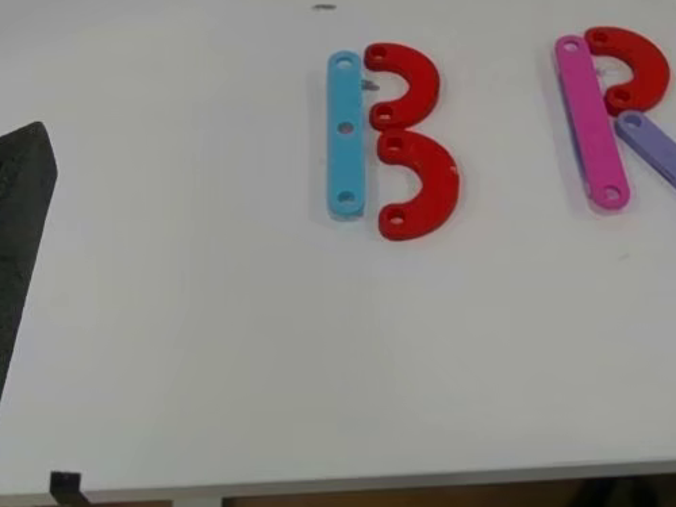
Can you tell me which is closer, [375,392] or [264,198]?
[375,392]

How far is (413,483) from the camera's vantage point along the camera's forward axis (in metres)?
0.41

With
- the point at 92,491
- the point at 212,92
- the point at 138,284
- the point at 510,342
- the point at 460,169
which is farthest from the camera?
the point at 212,92

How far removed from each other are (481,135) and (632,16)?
0.14 metres

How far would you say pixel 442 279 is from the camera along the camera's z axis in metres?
0.45

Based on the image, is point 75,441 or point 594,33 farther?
point 594,33

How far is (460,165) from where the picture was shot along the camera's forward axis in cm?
48.7

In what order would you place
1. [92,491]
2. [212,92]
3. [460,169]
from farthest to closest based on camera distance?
[212,92]
[460,169]
[92,491]

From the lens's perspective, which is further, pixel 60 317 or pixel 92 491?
pixel 60 317

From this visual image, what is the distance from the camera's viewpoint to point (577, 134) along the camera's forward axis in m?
0.48

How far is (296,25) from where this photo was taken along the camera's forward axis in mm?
556

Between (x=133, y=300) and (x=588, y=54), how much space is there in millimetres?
299

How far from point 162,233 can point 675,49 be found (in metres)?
0.33

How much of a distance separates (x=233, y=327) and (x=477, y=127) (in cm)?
18.3

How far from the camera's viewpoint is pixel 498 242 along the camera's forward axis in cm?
45.9

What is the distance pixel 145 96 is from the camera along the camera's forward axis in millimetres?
528

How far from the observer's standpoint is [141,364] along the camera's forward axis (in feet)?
1.42

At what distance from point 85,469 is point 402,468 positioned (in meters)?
0.14

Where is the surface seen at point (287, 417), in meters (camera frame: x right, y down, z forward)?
(-0.024, 0.075, 0.413)

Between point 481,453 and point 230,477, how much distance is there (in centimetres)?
11.3

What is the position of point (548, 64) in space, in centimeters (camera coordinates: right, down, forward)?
(12.8, -11.6, 52.7)

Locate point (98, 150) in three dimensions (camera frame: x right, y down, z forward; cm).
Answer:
(-14.1, -6.1, 50.6)

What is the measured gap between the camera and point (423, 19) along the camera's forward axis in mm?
553
